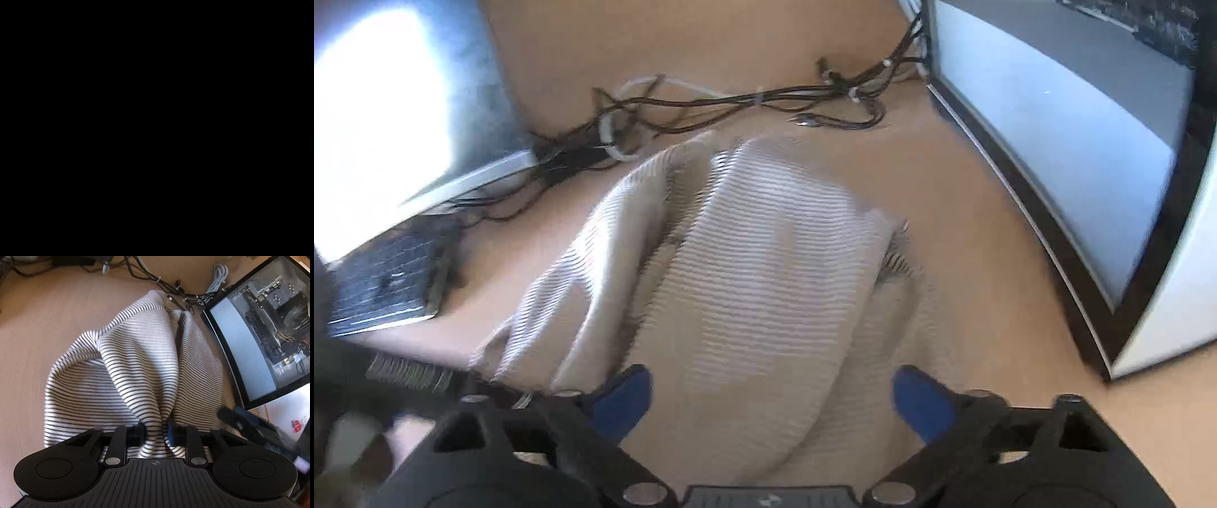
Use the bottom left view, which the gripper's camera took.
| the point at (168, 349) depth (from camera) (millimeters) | 163 |
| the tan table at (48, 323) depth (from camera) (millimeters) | 148 |
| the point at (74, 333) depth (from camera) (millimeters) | 167 |
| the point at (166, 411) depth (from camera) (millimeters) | 140 |
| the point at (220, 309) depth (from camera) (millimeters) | 392 |
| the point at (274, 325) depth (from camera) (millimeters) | 255 |
